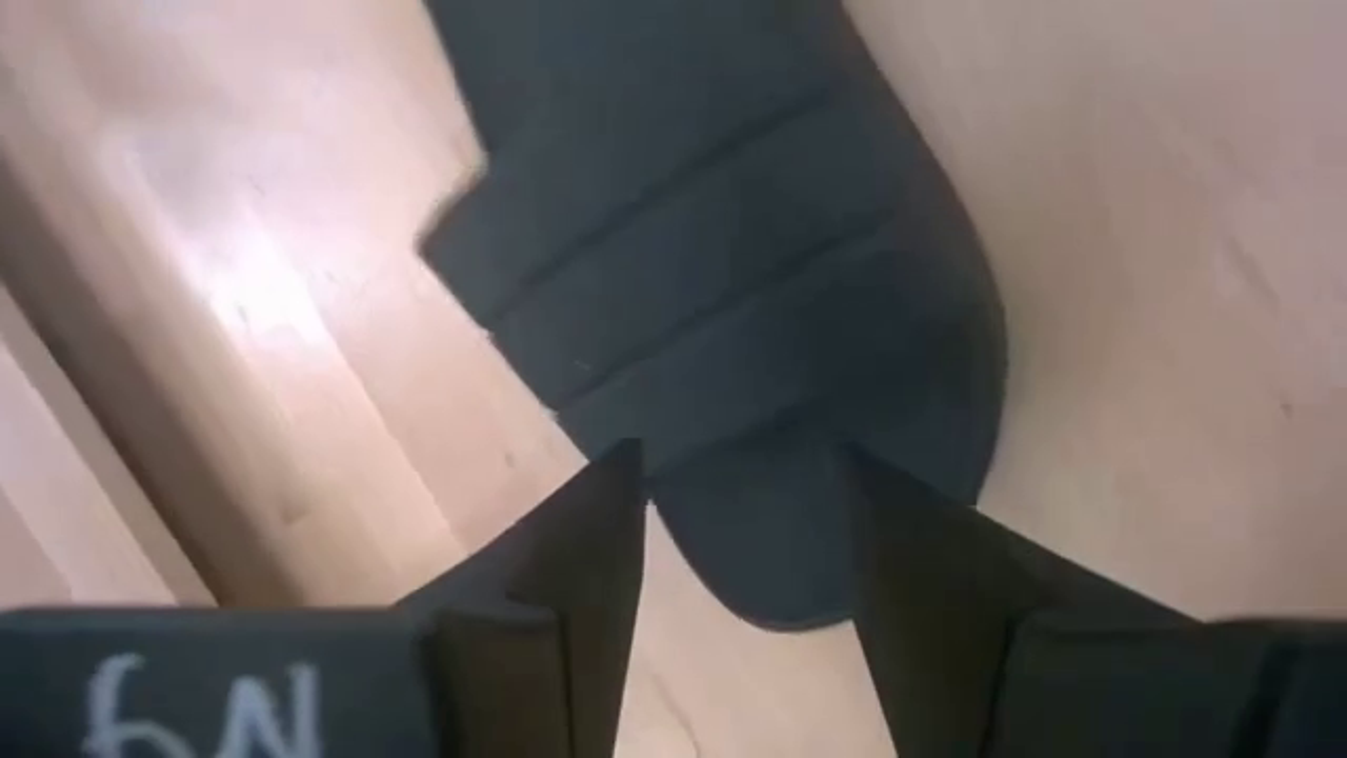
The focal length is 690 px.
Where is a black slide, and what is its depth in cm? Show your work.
Location: (704, 251)
Endpoints: (534, 392), (896, 96)
Apparent span = √((896 - 534)² + (392 - 96)²) = 468 px
Real span ≈ 9.8 cm
Depth = focal length × real span / apparent span = 690 × 9.8 / 468 = 14.4 cm
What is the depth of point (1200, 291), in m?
0.12
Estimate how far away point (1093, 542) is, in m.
0.14
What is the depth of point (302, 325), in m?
0.25
